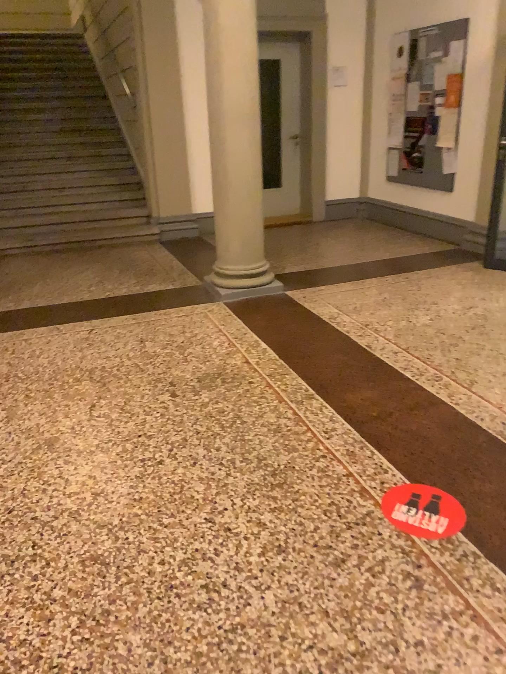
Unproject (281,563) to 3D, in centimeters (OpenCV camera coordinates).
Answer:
(10, 76, 182)

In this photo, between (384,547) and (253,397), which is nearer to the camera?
(384,547)

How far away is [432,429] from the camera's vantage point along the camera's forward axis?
2.54 metres

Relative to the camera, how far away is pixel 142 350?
3.46m

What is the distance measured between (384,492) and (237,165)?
2.77m

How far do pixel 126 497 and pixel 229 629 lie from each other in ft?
2.35

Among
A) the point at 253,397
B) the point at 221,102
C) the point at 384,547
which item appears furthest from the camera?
the point at 221,102

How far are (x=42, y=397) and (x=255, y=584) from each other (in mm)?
1662

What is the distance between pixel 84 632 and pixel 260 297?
300 centimetres

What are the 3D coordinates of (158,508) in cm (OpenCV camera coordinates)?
(-35, 67, 209)

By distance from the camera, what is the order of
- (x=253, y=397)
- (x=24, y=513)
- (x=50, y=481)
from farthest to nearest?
(x=253, y=397) > (x=50, y=481) > (x=24, y=513)

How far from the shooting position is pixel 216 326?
3.80m

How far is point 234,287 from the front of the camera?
437cm

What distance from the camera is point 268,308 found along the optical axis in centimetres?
411

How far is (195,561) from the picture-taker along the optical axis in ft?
6.04

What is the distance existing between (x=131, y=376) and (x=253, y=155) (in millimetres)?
1981

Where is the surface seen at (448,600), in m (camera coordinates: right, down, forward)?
(0.59, 0.81, 1.67)

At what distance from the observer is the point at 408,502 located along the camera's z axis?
2.08 m

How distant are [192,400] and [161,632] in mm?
1353

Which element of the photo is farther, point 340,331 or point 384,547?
point 340,331

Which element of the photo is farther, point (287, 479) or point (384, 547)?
point (287, 479)

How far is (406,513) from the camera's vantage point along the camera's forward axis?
2027 millimetres

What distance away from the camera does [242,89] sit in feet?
12.9
